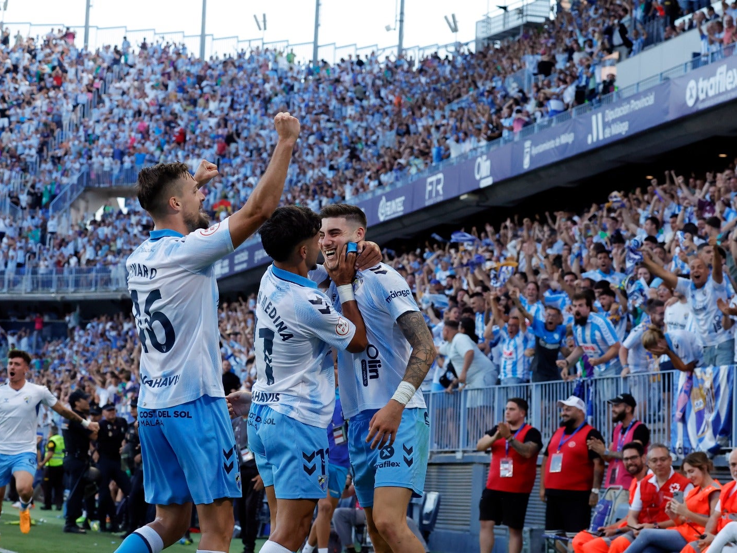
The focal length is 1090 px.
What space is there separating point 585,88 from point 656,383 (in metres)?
13.1

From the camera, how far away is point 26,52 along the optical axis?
5198cm

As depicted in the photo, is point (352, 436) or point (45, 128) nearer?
point (352, 436)

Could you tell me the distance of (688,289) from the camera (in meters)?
11.9

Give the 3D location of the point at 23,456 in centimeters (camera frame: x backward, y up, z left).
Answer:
(-1357, -224, 431)

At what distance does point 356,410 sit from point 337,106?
3447 centimetres

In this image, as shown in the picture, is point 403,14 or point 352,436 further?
point 403,14

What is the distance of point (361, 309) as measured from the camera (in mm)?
6293

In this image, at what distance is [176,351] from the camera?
5.49m

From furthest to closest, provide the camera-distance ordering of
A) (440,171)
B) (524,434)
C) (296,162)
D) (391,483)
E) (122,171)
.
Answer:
1. (122,171)
2. (296,162)
3. (440,171)
4. (524,434)
5. (391,483)

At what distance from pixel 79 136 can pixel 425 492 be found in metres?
35.7

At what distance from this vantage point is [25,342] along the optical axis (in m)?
43.5

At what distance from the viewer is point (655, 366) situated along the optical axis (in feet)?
40.2

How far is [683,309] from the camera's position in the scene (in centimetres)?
1197

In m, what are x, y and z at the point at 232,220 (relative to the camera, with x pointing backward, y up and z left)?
(-5.25, 0.27, 0.66)

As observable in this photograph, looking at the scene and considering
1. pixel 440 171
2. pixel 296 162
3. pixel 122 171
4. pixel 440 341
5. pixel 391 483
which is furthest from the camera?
pixel 122 171

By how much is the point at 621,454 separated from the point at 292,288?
6.47 metres

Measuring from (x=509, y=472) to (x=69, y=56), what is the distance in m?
44.6

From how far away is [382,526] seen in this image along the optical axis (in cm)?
580

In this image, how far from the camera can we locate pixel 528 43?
104ft

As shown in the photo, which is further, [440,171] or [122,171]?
[122,171]

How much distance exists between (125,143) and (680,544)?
39920 mm

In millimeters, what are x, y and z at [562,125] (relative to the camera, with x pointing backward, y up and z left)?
(-23802, 3298, -4246)
